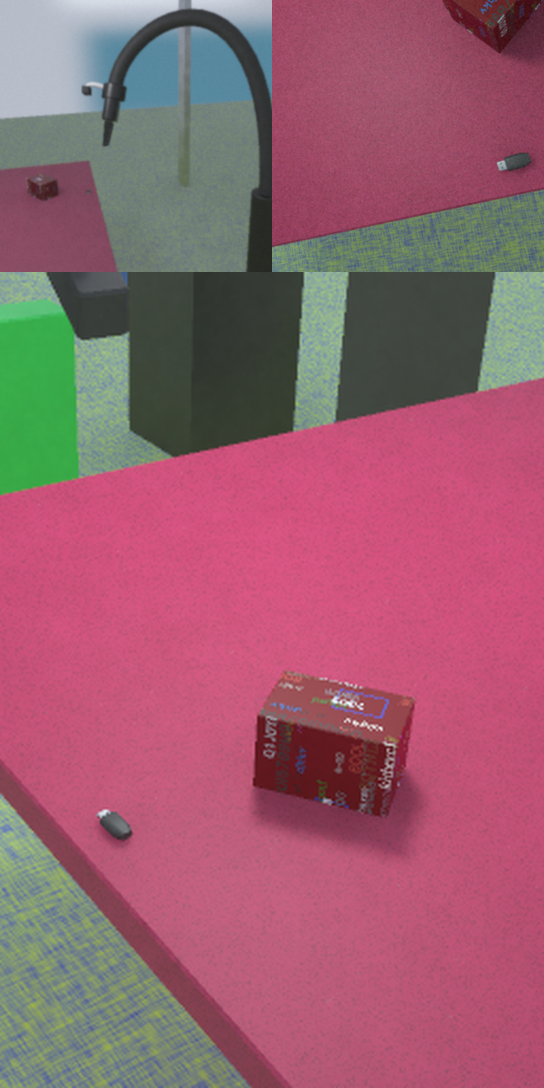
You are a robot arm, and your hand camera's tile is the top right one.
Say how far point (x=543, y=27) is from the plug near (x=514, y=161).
Roughly 11.8 cm.
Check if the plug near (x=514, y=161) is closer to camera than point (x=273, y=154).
yes
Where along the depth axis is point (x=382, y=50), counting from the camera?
It's roughly 35.7 cm from the lens.
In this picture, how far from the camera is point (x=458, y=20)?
It's 32.3 cm away.
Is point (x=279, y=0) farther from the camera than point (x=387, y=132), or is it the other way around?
That would be point (x=279, y=0).
